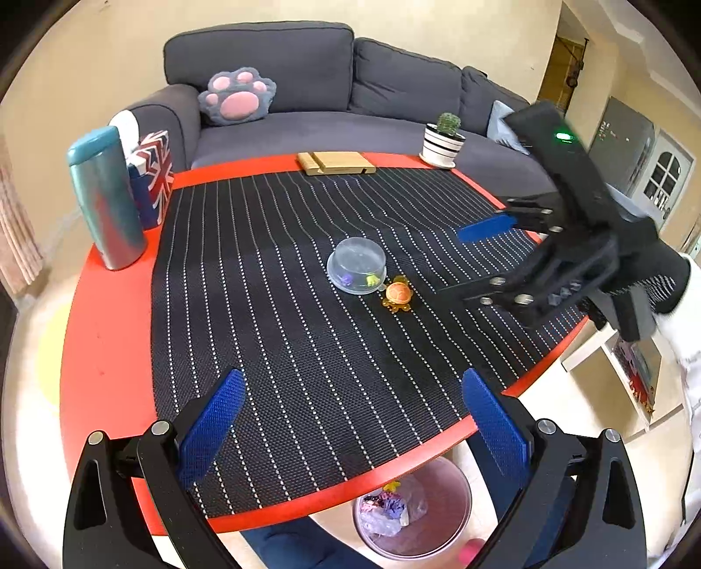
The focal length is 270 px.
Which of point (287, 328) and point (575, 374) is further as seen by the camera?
point (575, 374)

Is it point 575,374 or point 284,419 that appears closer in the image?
point 284,419

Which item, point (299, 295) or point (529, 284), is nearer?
point (529, 284)

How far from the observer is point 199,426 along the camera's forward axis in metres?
0.069

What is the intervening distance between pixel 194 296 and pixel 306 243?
0.131 m

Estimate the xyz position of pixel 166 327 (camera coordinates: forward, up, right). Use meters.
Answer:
(0.196, -0.027, -0.166)

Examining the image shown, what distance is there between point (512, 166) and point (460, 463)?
1.215m

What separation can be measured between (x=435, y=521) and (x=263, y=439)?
48.4cm

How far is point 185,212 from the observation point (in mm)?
305

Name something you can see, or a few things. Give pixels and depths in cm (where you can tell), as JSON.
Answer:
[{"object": "red worktop", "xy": [110, 333]}, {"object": "trash bin", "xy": [412, 512], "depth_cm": 44.6}]

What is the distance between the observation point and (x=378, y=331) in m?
0.234

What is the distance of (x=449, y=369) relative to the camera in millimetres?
217

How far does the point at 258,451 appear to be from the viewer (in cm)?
15.2

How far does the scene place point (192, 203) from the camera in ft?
1.056

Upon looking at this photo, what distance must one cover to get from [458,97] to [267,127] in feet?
3.582

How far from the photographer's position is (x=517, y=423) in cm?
6.8

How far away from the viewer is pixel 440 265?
0.309m

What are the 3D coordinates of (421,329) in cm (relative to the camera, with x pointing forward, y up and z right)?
(24.2, -3.1, 6.2)
